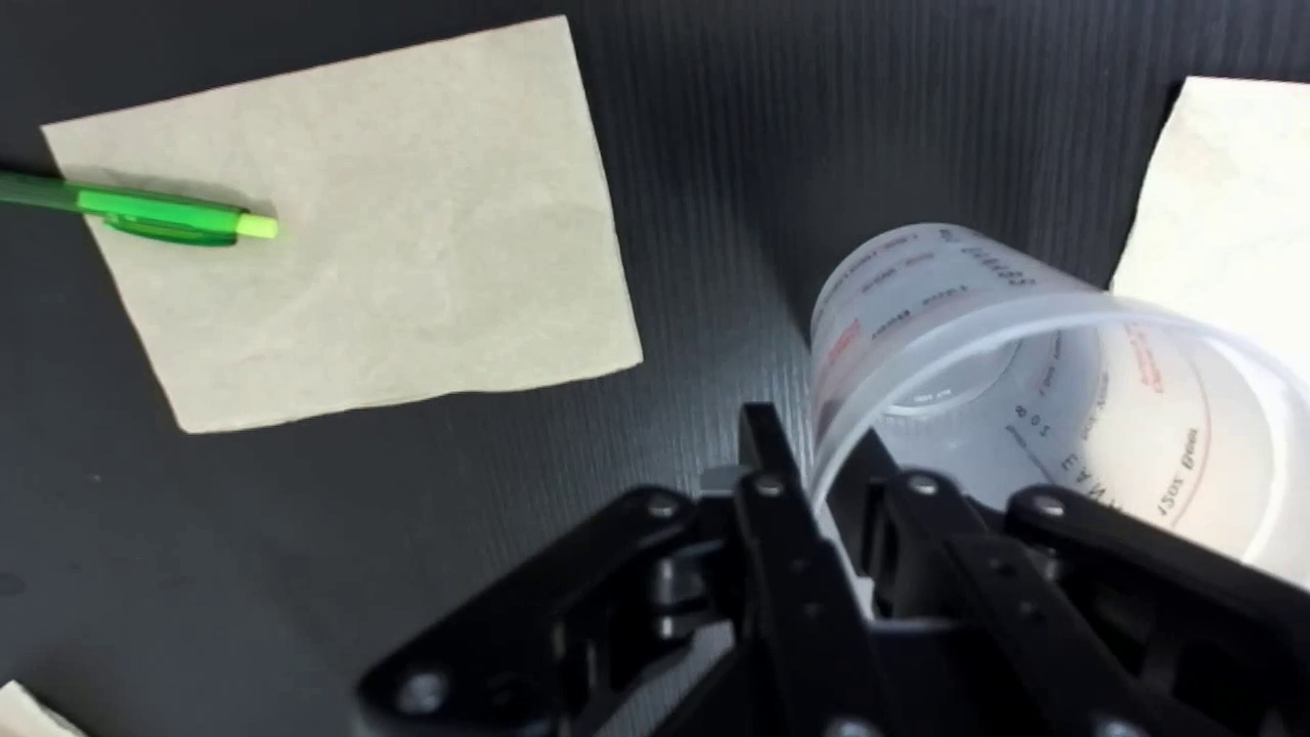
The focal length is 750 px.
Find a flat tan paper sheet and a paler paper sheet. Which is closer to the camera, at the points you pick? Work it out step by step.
Flat tan paper sheet: at (408, 254), depth ≈ 23.3 cm
Paler paper sheet: at (1220, 196), depth ≈ 21.1 cm
Comparison: 21.1 < 23.3
Closer: paler paper sheet
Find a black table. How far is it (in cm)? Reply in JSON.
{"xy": [707, 154], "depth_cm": 21.5}
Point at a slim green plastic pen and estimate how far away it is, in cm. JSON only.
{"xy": [169, 212], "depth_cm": 22.6}
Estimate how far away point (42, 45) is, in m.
0.216
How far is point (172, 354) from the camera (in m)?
0.254
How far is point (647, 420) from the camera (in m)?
0.253
